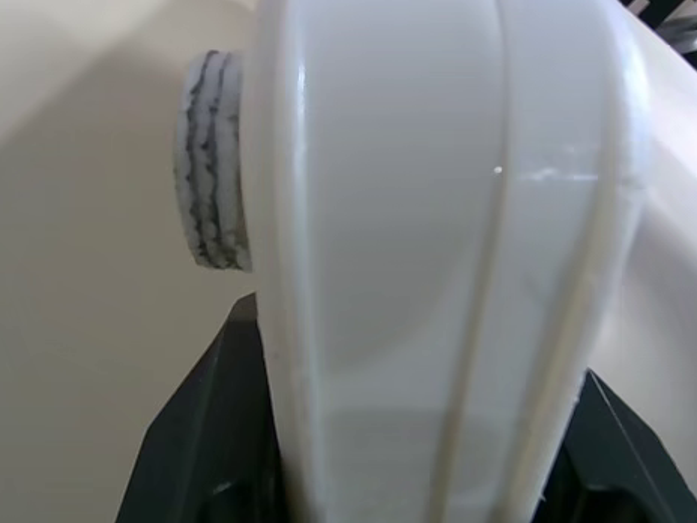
How far is the surface at x=481, y=2 from where the picture was taken (metres)? Just the number. 0.061
How far is the surface at x=494, y=0 to the surface at x=427, y=507 (metres)? Just the number. 0.052
dist the surface at x=521, y=389 to the surface at x=238, y=376 (metres)? Just the number. 0.031
How much distance separates the camera from the surface at x=494, y=0 (metres)? Just the number. 0.061
Is the surface at x=215, y=139 more distant from the camera than 0.034 m? Reply YES or NO. YES
Please report the distance between the lens and the surface at x=521, y=389. Measure in metres. Just the number. 0.058
